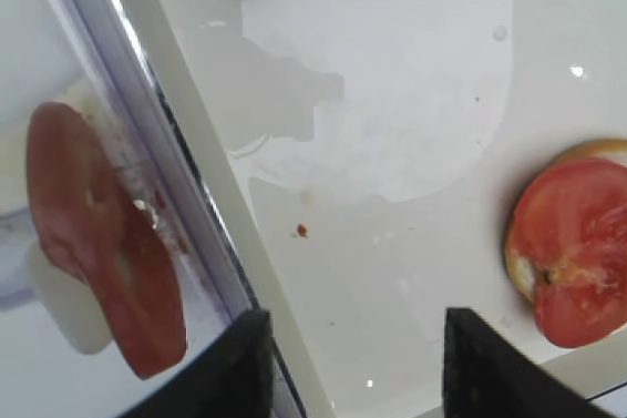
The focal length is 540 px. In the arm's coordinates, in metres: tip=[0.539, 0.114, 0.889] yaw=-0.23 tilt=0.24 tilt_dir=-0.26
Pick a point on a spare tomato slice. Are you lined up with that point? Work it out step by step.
Spare tomato slice: pixel (106, 266)
Going straight down, the gripper lands at: (292, 194)
Error right in the picture ≈ -0.060 m
Error up in the picture ≈ 0.002 m
Picture right, in the arm's axes = (cos(yaw), sin(yaw)) = (cos(-0.23), sin(-0.23)) = (0.974, -0.228)
Picture up, in the arm's axes = (-sin(yaw), cos(yaw)) = (0.228, 0.974)
Move = error right × picture right + error up × picture up = -0.060 × (0.974, -0.228) + 0.002 × (0.228, 0.974) = (-0.058, 0.016) m
Goal = tip + move = (0.539, 0.114) + (-0.058, 0.016) = (0.481, 0.130) m
Length of the move = √((-0.058)² + 0.016²) = 0.060 m
Lined up (within 0.02 m)? 0.060 ≥ 0.02, so no
